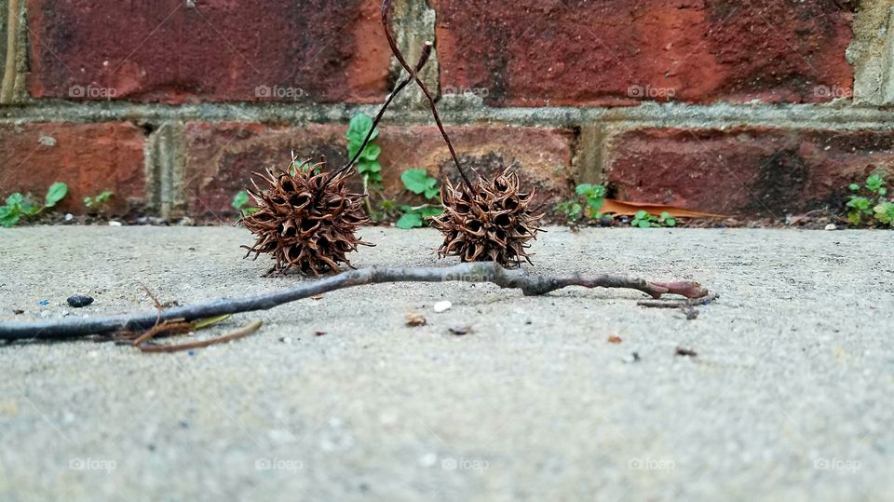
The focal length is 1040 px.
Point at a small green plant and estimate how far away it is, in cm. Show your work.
Position in the image: (366, 156)
Edges: (358, 113), (377, 219)
Apparent span = sqrt((377 - 358)^2 + (219 - 113)^2) = 108 px
True span: about 4.9 cm
Depth = focal length * true span / apparent span = 1040 * 4.9 / 108 = 47.2 cm
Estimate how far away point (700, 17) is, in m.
0.459
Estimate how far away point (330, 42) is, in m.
0.476
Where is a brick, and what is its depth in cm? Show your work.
Position in the image: (399, 153)
Edges: (187, 161), (570, 150)
Apparent span = sqrt((570 - 187)^2 + (161 - 150)^2) = 383 px
True span: about 17.5 cm
Depth = focal length * true span / apparent span = 1040 * 17.5 / 383 = 47.5 cm
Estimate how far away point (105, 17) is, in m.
0.479
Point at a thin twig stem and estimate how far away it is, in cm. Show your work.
Position in the image: (384, 108)
Edges: (320, 190), (430, 45)
Apparent span = sqrt((430 - 320)^2 + (190 - 45)^2) = 182 px
True span: about 5.6 cm
Depth = focal length * true span / apparent span = 1040 * 5.6 / 182 = 32.0 cm
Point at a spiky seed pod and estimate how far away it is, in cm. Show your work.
Position in the image: (305, 220)
Edges: (244, 216), (371, 244)
Apparent span = sqrt((371 - 244)^2 + (244 - 216)^2) = 130 px
True span: about 4.3 cm
Depth = focal length * true span / apparent span = 1040 * 4.3 / 130 = 34.4 cm
